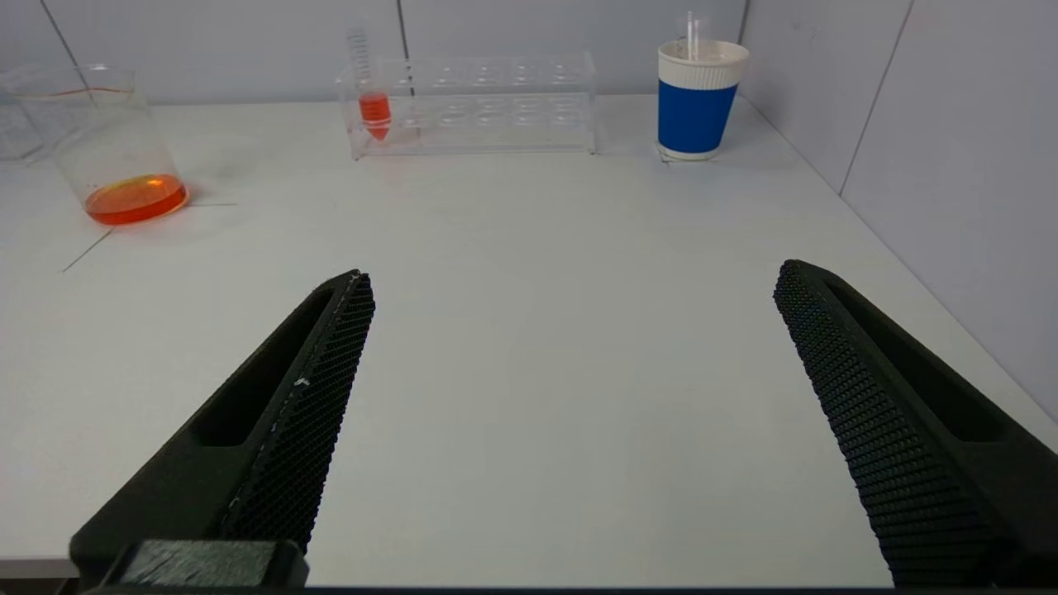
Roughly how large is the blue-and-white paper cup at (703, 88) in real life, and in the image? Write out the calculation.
Real size ≈ 10.8 cm
Edges: (703, 40), (703, 159)
Apparent size = 159 - 40 = 119 px
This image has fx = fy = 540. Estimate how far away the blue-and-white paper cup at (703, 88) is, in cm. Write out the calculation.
Distance from the camera = focal length × real size / apparent size = 540 × 10.8 / 119 = 49.0 cm
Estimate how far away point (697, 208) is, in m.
0.44
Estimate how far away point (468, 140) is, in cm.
53.7
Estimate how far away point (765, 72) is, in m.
0.58
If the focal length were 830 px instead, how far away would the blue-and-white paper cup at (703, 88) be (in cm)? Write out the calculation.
Distance from the camera = focal length × real size / apparent size = 830 × 10.8 / 119 = 75.3 cm
